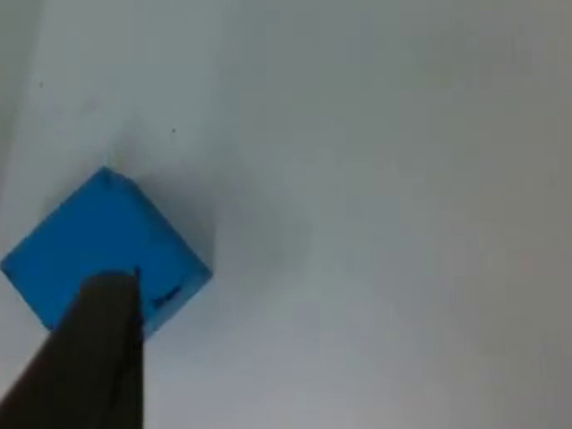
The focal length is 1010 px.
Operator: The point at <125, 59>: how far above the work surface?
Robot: approx. 0.0 cm
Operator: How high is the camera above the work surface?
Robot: approx. 38.8 cm
